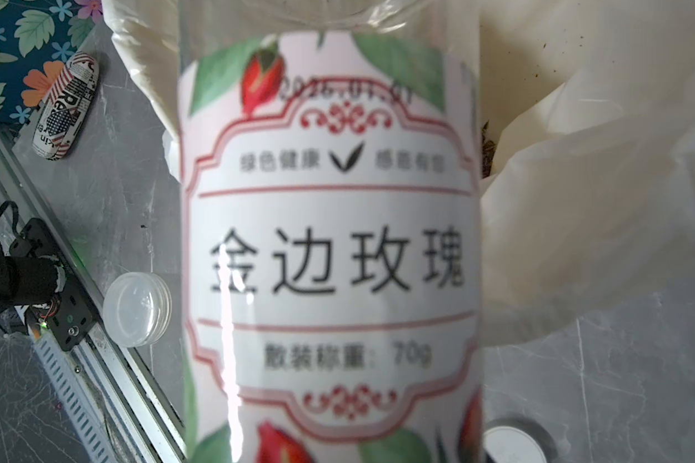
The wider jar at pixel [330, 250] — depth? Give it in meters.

0.055 m

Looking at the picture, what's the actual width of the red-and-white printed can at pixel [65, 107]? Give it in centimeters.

6.4 cm

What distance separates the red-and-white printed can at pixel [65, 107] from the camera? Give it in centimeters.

56.2 cm

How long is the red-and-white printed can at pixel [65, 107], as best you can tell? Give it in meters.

0.163 m

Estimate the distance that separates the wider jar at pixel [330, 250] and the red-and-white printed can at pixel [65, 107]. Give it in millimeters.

667 mm

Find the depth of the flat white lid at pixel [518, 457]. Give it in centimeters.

35.1 cm

